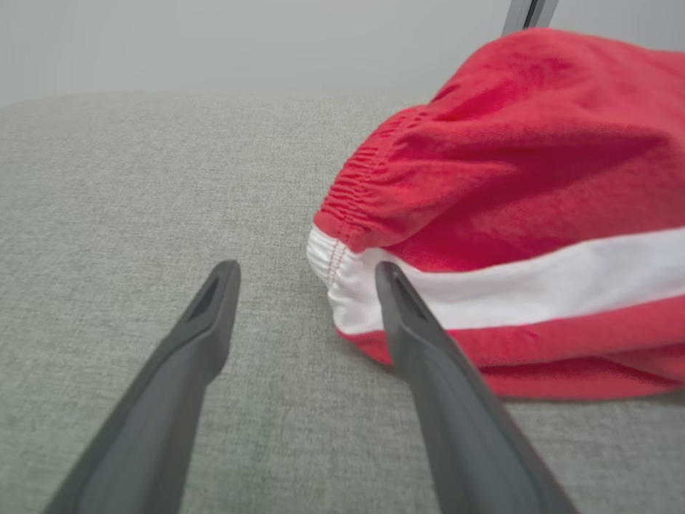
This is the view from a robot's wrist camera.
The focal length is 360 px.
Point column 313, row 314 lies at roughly 14 cm from the camera.
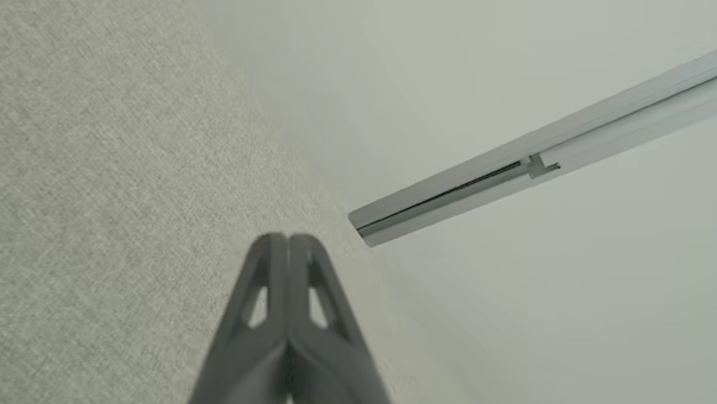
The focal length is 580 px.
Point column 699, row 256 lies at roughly 76 cm from the camera.
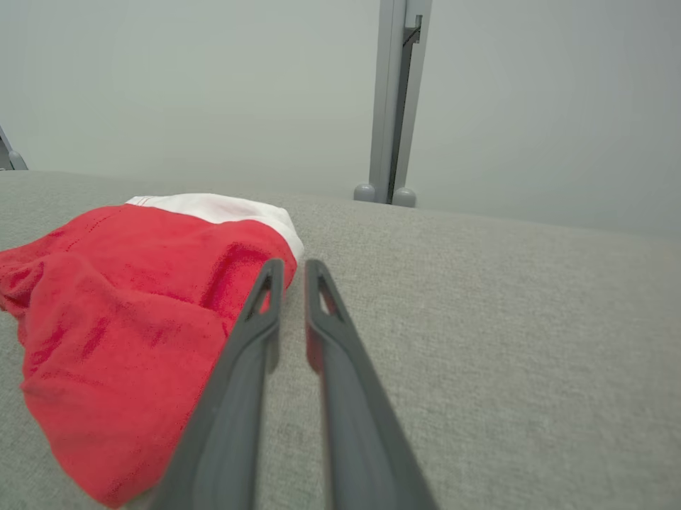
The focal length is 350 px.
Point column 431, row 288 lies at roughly 24 cm from the camera.
